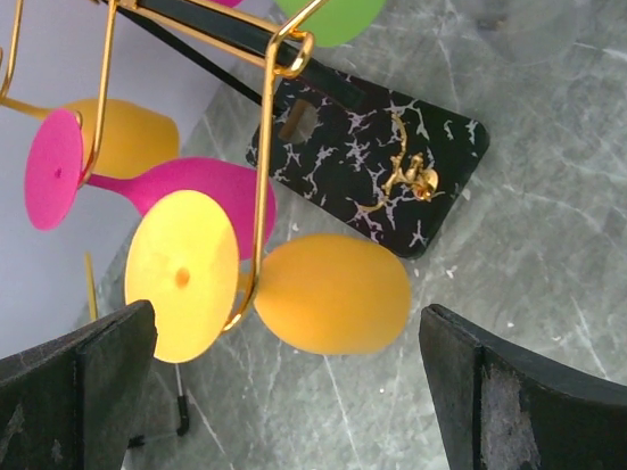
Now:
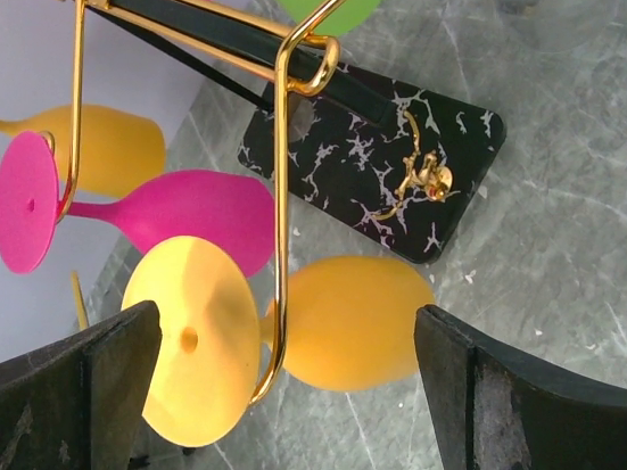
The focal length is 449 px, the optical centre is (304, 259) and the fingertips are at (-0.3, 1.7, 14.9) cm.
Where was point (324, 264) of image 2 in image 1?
[309, 238]
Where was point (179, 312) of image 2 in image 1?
[175, 255]
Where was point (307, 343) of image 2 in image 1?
[288, 300]
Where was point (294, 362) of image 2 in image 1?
[272, 315]
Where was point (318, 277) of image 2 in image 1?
[302, 247]
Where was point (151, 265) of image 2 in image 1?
[156, 216]
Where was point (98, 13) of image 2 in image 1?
[127, 15]
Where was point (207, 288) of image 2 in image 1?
[200, 236]
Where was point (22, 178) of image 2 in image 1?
[52, 148]
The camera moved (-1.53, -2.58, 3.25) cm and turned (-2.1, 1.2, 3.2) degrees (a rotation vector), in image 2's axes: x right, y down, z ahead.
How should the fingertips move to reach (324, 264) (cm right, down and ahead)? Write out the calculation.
In image 1: (309, 238)
Lens distortion: small
With the camera's turn undone = (309, 238) rotated by (2.1, -1.2, -3.2) degrees = (298, 221)
Disparity in y = 221 − 264 = -43 px
Pixels from centre = 221 − 259 = -38 px
Depth = (focal length × move down − pixels from centre × move ahead) ÷ disparity = (449 × (-2.58) − (-38) × 3.25) ÷ (-43) = (-1158.42 − (-123.5)) ÷ (-43) = -1034.92 ÷ (-43) = 24.1 cm
Right of the camera = (x − centre x) × depth ÷ focal length = (324 − 304) × 24.1 ÷ 449 = 1.1 cm
Down from the camera = (y − centre y) × depth ÷ focal length = (264 − 259) × 24.1 ÷ 449 = 0.3 cm
From the fingertips = (right, down, depth) − fingertips = (1.1, 0.3, 24.1) − (-0.3, 1.7, 14.9) = (1.4, -1.4, 9.2) cm
Between the fingers? no
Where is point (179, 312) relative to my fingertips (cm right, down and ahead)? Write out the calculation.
In image 1: (175, 255)
Lens distortion: small
With the camera's turn undone = (175, 255) rotated by (2.1, -1.2, -3.2) degrees = (164, 246)
Disparity in y = 246 − 312 = -66 px
Pixels from centre = 246 − 259 = -13 px
Depth = (focal length × move down − pixels from centre × move ahead) ÷ disparity = (449 × (-2.58) − (-13) × 3.25) ÷ (-66) = (-1158.42 − (-42.25)) ÷ (-66) = -1116.17 ÷ (-66) = 16.9 cm
Right of the camera = (x − centre x) × depth ÷ focal length = (179 − 304) × 16.9 ÷ 449 = -4.7 cm
Down from the camera = (y − centre y) × depth ÷ focal length = (312 − 259) × 16.9 ÷ 449 = 2.0 cm
From the fingertips = (right, down, depth) − fingertips = (-4.7, 2.0, 16.9) − (-0.3, 1.7, 14.9) = (-4.4, 0.3, 2.0) cm
Between the fingers? no
